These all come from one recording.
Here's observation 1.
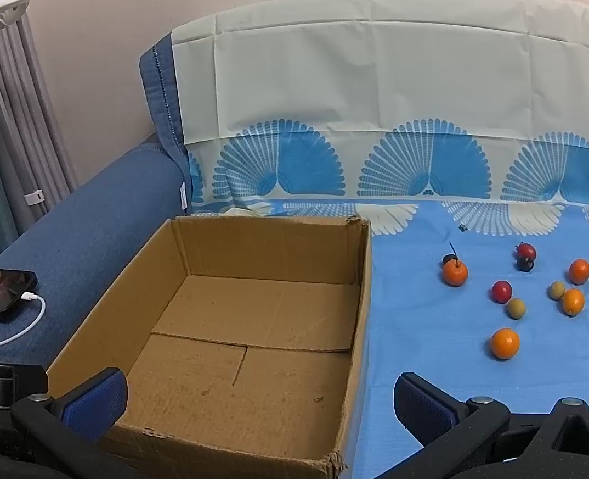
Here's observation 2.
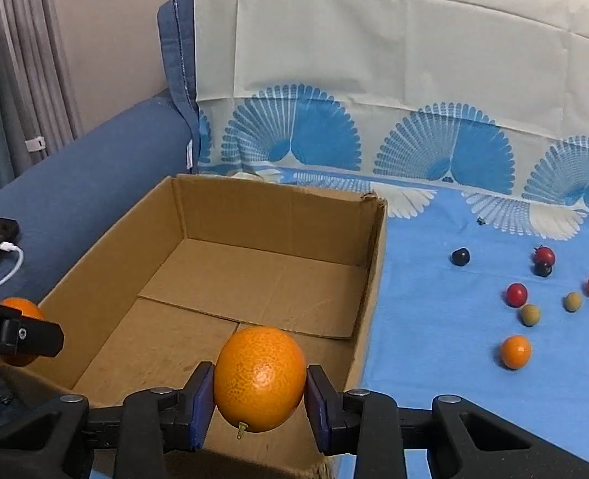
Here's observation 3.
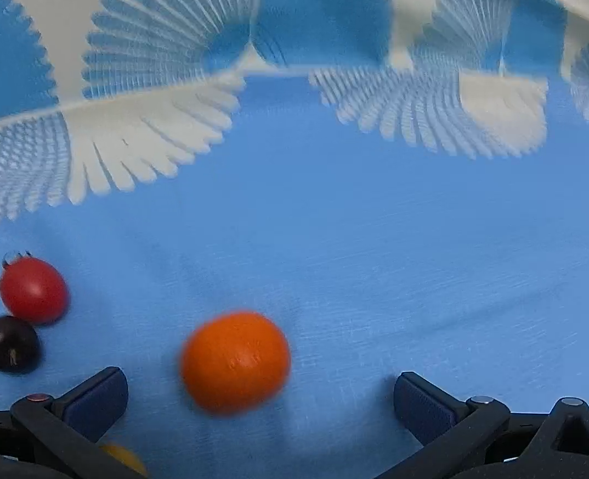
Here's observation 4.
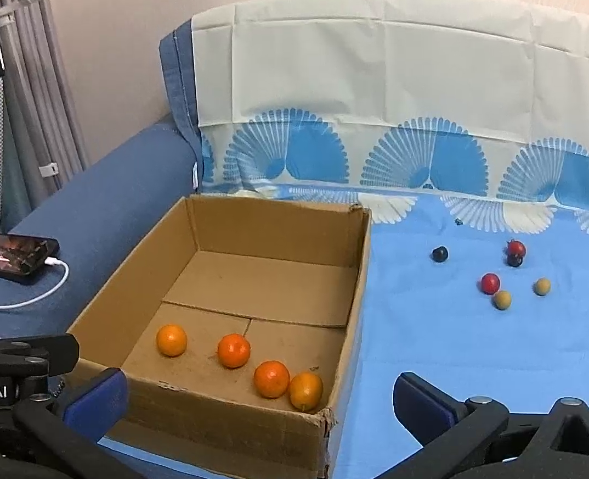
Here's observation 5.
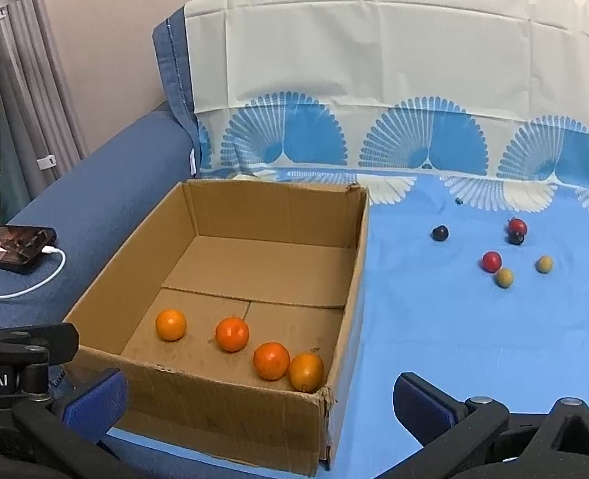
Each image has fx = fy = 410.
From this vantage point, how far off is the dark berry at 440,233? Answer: Approximately 64.8 cm
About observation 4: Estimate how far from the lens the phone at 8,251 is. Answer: Approximately 44.1 cm
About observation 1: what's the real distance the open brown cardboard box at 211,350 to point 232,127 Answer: Approximately 46.9 cm
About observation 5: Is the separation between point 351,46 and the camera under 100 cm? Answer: Yes
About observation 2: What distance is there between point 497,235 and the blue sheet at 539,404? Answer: Approximately 32.4 cm
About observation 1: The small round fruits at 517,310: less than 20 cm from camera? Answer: No
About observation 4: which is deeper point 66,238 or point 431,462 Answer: Point 66,238
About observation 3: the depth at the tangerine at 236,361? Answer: Approximately 12.0 cm
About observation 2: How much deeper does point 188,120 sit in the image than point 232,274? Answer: Approximately 24.7 cm
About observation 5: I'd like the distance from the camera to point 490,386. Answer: Approximately 41.9 cm
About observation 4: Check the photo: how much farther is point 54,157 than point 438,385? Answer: Approximately 54.9 cm
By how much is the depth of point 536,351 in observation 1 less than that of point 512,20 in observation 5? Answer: 22.2 cm
